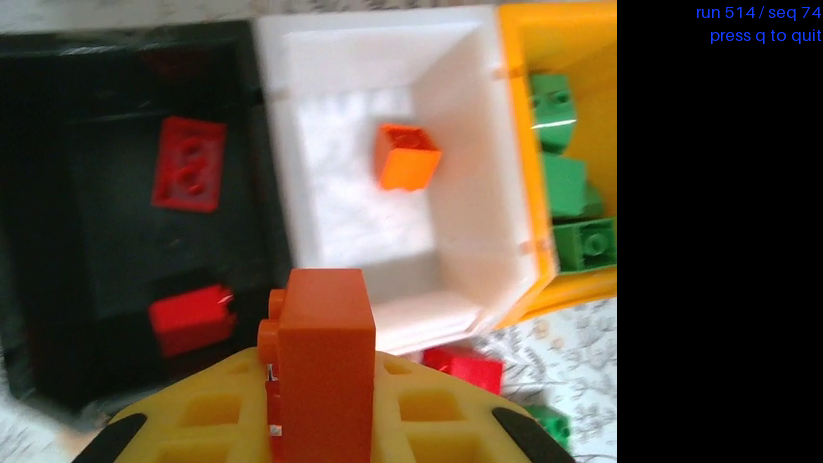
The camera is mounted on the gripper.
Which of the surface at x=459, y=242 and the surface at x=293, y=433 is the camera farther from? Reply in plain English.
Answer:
For the surface at x=459, y=242 versus the surface at x=293, y=433, the deeper object is the surface at x=459, y=242.
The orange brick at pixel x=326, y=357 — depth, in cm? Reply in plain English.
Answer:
The distance from the camera to the orange brick at pixel x=326, y=357 is 6.8 centimeters.
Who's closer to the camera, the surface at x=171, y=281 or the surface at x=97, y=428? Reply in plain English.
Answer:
Between the surface at x=171, y=281 and the surface at x=97, y=428, the one that comes first in depth is the surface at x=97, y=428.
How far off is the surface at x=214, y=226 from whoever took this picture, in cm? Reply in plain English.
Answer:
The surface at x=214, y=226 lies at roughly 23.3 centimeters from the camera.
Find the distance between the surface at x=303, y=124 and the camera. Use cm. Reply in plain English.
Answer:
The surface at x=303, y=124 sits 24.4 centimeters from the camera.
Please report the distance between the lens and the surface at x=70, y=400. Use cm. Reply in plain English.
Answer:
The camera's distance to the surface at x=70, y=400 comes out to 17.1 centimeters.
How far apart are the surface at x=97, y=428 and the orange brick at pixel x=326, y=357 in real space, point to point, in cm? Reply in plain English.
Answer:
The real-world distance between the surface at x=97, y=428 and the orange brick at pixel x=326, y=357 is approximately 17.1 centimeters.
